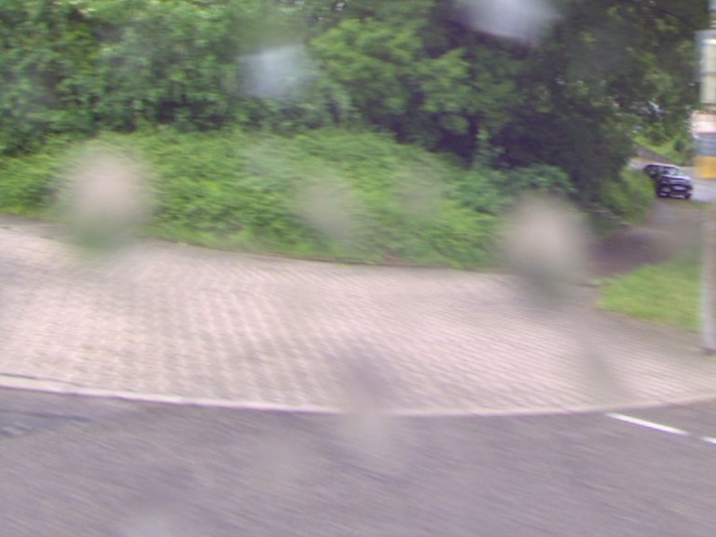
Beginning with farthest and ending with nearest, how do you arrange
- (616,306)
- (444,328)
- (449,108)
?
(449,108) > (616,306) > (444,328)

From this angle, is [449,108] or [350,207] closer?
[350,207]

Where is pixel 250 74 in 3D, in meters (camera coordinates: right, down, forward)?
(-1.59, -2.78, 14.60)

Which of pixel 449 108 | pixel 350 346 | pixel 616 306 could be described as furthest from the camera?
pixel 449 108

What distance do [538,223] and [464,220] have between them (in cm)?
291

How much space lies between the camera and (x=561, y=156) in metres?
21.6

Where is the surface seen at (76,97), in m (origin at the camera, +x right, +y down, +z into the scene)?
(-3.94, -2.33, 13.99)

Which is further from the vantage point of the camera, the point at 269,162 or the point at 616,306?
the point at 269,162

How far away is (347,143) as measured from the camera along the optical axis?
1480 cm

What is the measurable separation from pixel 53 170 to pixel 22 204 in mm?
613

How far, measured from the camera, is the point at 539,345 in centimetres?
875

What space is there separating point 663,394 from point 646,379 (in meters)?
0.36

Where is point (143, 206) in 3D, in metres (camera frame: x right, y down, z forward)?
(-2.70, -0.77, 12.60)

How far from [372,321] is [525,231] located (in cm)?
875

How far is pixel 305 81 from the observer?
15529mm

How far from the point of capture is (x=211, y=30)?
14441mm

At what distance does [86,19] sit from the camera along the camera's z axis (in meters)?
14.2

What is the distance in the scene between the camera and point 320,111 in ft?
48.9

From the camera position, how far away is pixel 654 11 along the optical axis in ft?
72.0

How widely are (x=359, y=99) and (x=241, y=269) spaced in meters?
5.77

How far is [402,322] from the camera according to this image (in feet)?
30.1

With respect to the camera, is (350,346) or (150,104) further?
(150,104)

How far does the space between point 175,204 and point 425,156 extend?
5159 mm
